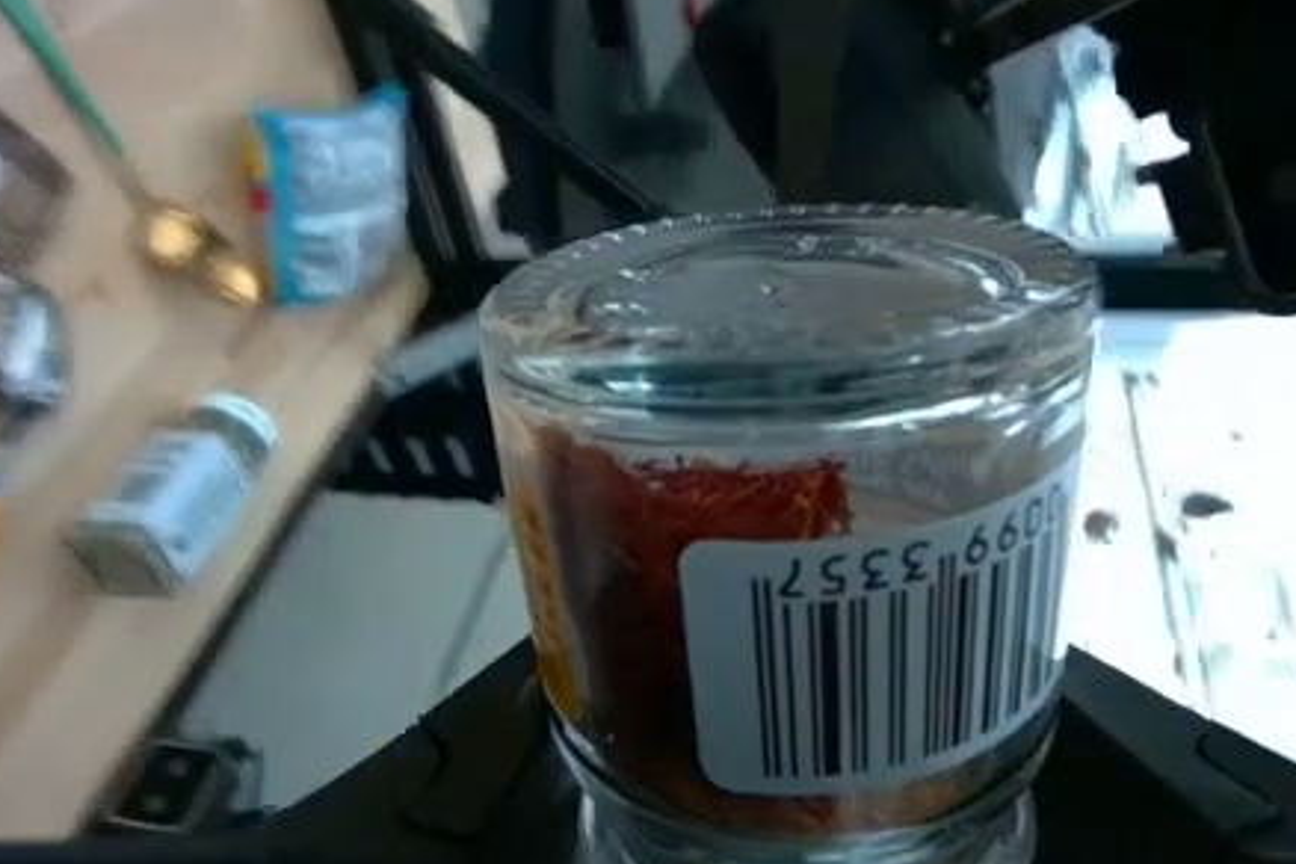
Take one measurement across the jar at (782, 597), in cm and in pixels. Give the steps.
True span ≈ 3.7 cm
Edge pixels: (531, 597), (1057, 597)
Apparent span = 1057 - 531 = 526 px
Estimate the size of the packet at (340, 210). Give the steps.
True span ≈ 10.5 cm
Edge pixels: (322, 113), (356, 291)
Apparent span = √((356 - 322)² + (291 - 113)²) = 181 px
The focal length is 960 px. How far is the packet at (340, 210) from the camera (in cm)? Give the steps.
Distance = focal length · true span / apparent span = 960 · 10.5 / 181 = 55.7 cm
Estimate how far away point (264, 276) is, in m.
0.562
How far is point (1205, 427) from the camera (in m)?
2.806
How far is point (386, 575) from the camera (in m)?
2.249
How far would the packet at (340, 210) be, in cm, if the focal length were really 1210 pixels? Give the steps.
Distance = focal length · true span / apparent span = 1210 · 10.5 / 181 = 70.2 cm
